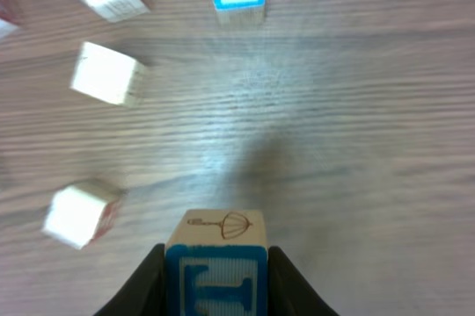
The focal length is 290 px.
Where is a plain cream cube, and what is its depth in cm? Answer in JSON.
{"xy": [108, 73], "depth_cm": 18.3}
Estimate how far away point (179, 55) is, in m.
0.207
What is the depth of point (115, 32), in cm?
21.1
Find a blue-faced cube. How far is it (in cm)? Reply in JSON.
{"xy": [217, 244], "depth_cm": 7.9}
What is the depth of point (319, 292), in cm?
21.0
